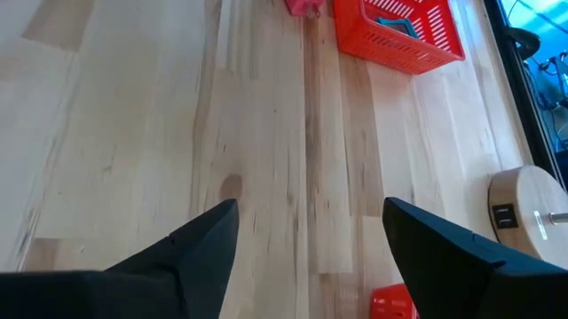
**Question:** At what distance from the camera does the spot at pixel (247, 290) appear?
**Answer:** Approximately 201 millimetres.

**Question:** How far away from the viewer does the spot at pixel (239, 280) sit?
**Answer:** Approximately 201 millimetres.

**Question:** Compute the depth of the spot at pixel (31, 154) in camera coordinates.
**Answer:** Approximately 171 millimetres.

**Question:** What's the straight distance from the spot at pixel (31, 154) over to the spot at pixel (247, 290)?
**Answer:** Approximately 160 millimetres.

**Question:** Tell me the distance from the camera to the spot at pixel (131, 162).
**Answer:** Approximately 195 millimetres.

